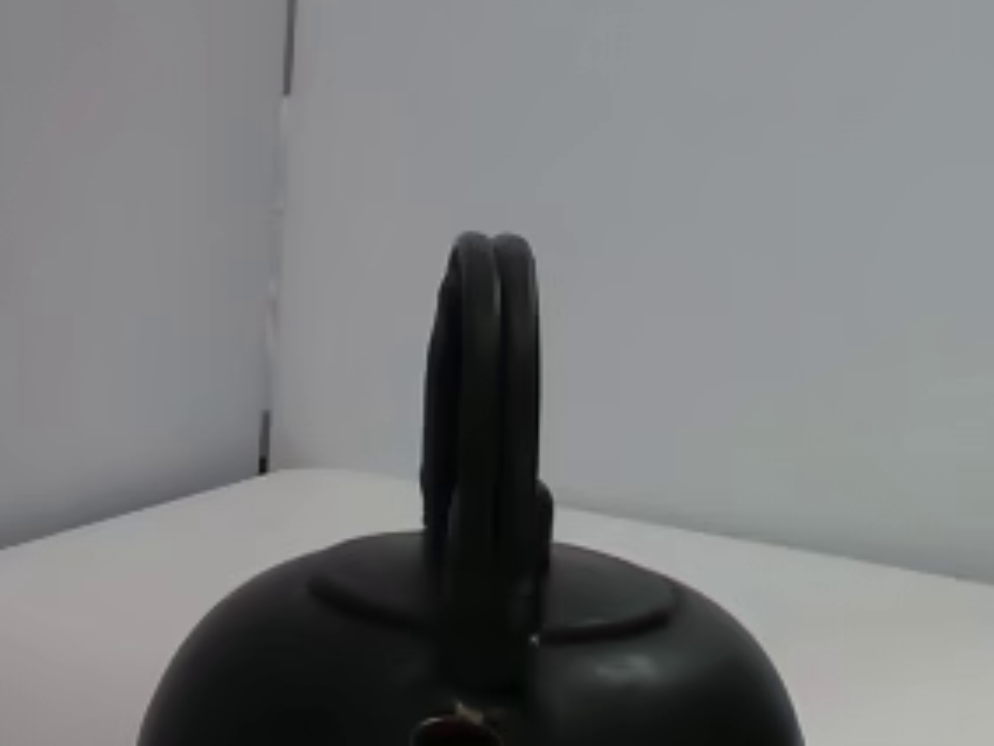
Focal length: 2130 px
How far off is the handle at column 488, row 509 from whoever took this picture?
Looks like 0.374 m.

